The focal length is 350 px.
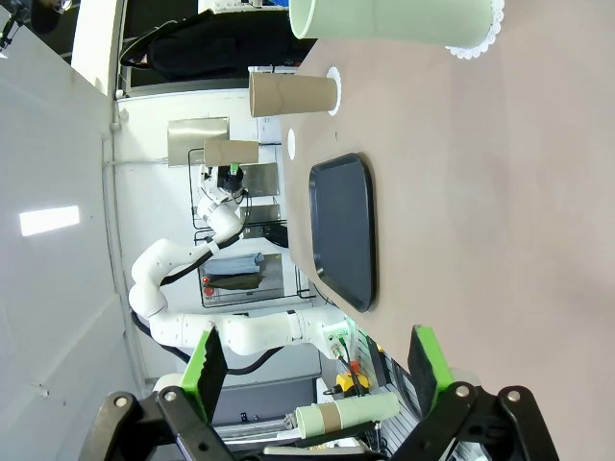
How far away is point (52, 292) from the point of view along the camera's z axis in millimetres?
2276

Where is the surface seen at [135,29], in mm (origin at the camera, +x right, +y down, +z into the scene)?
(-2352, -2902, 3672)

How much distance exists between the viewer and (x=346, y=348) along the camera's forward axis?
105.0cm

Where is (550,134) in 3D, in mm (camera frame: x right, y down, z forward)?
(174, -79, 202)

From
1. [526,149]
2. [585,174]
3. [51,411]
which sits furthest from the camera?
[51,411]

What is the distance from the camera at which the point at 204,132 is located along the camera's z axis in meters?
4.178

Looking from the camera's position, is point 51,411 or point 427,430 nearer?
point 427,430

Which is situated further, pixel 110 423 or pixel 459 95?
pixel 459 95

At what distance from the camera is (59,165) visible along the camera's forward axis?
2550 mm

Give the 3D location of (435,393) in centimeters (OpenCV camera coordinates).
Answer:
(4.1, 4.9, 10.3)

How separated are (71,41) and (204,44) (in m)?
2.960

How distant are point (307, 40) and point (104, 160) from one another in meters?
2.946

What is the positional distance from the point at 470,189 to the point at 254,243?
167.51 inches

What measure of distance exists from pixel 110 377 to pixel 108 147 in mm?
2749

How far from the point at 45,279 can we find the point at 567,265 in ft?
10.004

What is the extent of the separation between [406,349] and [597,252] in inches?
12.58

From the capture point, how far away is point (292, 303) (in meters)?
4.602

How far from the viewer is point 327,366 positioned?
14.277 ft

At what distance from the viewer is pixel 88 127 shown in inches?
125.96

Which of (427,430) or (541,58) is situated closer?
(427,430)

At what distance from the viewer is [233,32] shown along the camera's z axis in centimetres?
199.7

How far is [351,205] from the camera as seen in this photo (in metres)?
0.595

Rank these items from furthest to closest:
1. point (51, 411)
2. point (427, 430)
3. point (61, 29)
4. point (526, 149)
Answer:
1. point (61, 29)
2. point (51, 411)
3. point (526, 149)
4. point (427, 430)
